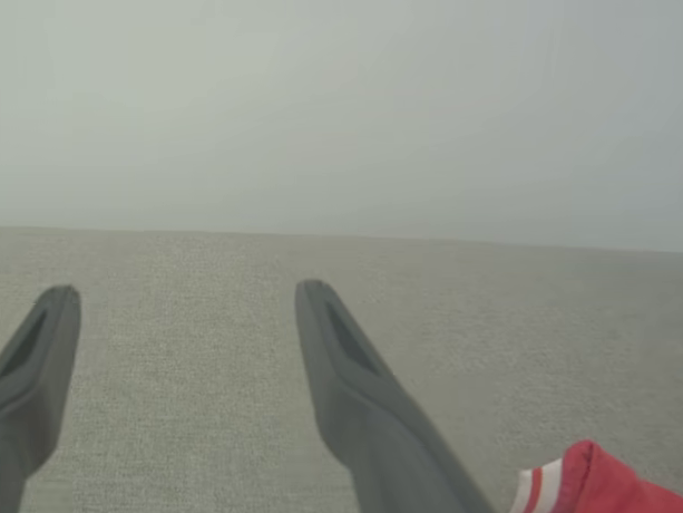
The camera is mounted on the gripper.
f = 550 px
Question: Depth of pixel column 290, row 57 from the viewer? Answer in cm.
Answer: Approximately 62.7 cm

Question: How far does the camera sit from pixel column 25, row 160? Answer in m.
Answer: Approximately 0.606 m

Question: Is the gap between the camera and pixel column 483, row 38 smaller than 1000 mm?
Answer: Yes

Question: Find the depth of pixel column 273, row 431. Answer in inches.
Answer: Approximately 11.3 in

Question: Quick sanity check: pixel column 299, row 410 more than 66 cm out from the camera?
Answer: No

